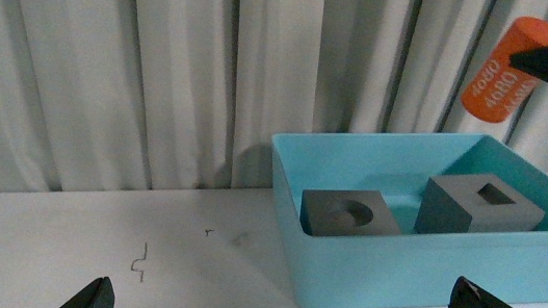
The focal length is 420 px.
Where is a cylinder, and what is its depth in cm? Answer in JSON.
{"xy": [504, 70], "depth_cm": 28.7}
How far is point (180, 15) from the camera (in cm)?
48.2
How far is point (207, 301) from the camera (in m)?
0.447
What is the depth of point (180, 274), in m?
0.481
